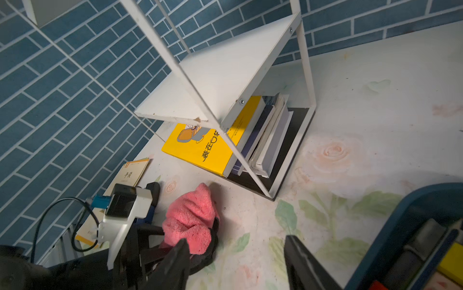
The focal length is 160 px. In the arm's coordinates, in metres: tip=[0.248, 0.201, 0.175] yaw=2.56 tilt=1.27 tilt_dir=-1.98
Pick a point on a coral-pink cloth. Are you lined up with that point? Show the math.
Coral-pink cloth: pixel (192, 213)
Spot straight below the gripper: (298, 283)
Gap right in the image ≈ -0.140 m
Gap up in the image ≈ 0.090 m
Image right, in the arm's axes = (cos(yaw), sin(yaw)) = (cos(2.56), sin(2.56)) = (-0.836, 0.549)
Image up, in the arm's axes = (-sin(yaw), cos(yaw)) = (-0.549, -0.836)
Move = gap right · image right + gap up · image up = -0.140 · (-0.836, 0.549) + 0.090 · (-0.549, -0.836) = (0.068, -0.152) m
New position = tip + move = (0.248, 0.201) + (0.068, -0.152) = (0.316, 0.049) m
Distance to move = √(0.068² + (-0.152)²) = 0.167 m
Lined up (within 0.02 m)? 0.167 ≥ 0.02, so no
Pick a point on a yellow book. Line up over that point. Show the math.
Yellow book: pixel (195, 144)
Spot straight below the gripper: (298, 283)
Gap right in the image ≈ -0.123 m
Gap up in the image ≈ 0.197 m
Image right, in the arm's axes = (cos(yaw), sin(yaw)) = (cos(2.56), sin(2.56)) = (-0.836, 0.549)
Image up, in the arm's axes = (-sin(yaw), cos(yaw)) = (-0.549, -0.836)
Move = gap right · image right + gap up · image up = -0.123 · (-0.836, 0.549) + 0.197 · (-0.549, -0.836) = (-0.005, -0.232) m
New position = tip + move = (0.248, 0.201) + (-0.005, -0.232) = (0.243, -0.031) m
Distance to move = √((-0.005)² + (-0.232)²) = 0.232 m
Lined up already (within 0.02 m)? 0.232 ≥ 0.02, so no
